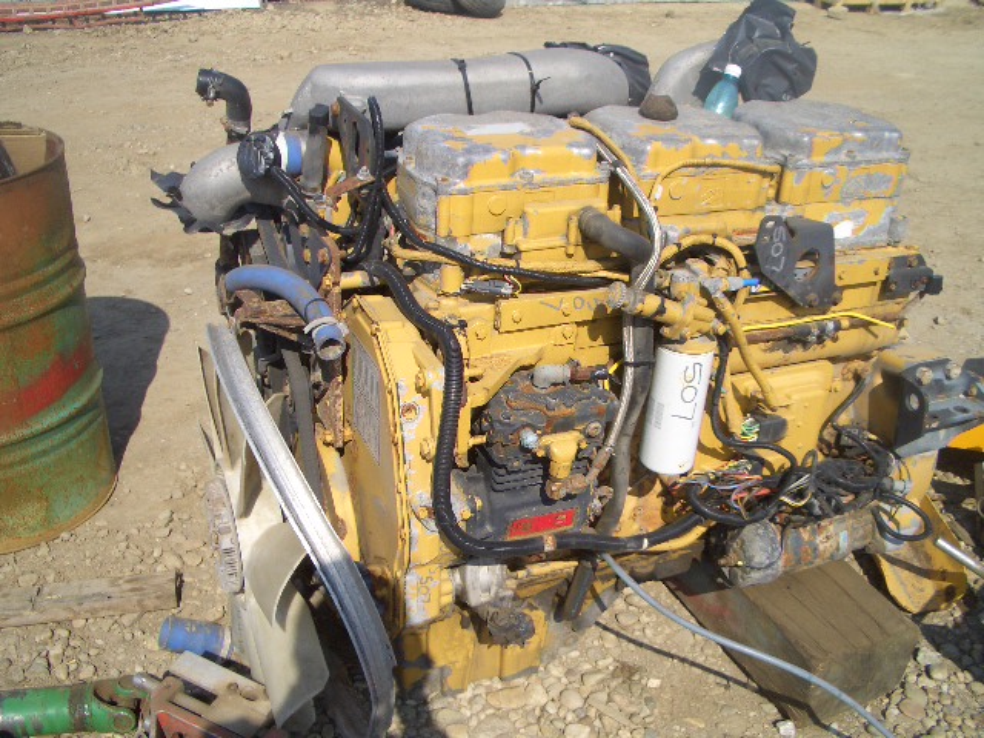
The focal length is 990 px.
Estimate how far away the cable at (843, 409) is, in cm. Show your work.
Edges: (874, 371), (818, 437)
Real size ≈ 17.6 cm
Size in pixels = √((874 - 818)² + (437 - 371)²) = 87 px
Depth = focal length × real size / size in pixels = 990 × 17.6 / 87 = 200.3 cm
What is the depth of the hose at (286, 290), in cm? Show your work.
Edges: (229, 271), (344, 351)
Real size ≈ 24.0 cm
Size in pixels = √((344 - 229)² + (351 - 271)²) = 140 px
Depth = focal length × real size / size in pixels = 990 × 24.0 / 140 = 169.7 cm
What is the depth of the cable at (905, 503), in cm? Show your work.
Edges: (873, 515), (928, 515)
Real size ≈ 11.9 cm
Size in pixels = 928 - 873 = 55 px
Depth = focal length × real size / size in pixels = 990 × 11.9 / 55 = 214.2 cm
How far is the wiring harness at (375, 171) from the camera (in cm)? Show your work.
Edges: (375, 97), (355, 264)
Real size ≈ 27.5 cm
Size in pixels = √((375 - 355)² + (264 - 97)²) = 168 px
Depth = focal length × real size / size in pixels = 990 × 27.5 / 168 = 162.1 cm
